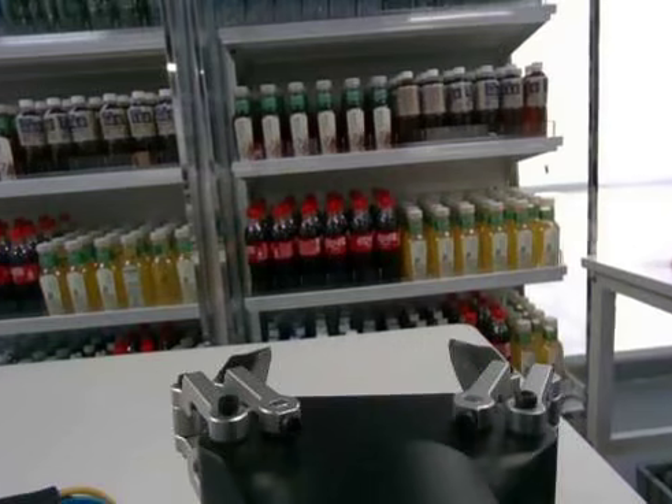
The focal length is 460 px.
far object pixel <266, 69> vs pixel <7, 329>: pixel <266, 69>
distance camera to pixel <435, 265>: 1.23 m
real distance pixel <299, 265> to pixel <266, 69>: 0.64 m
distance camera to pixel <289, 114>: 1.22 m
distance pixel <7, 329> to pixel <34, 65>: 0.71 m
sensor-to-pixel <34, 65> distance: 1.26 m
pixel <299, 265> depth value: 1.24 m
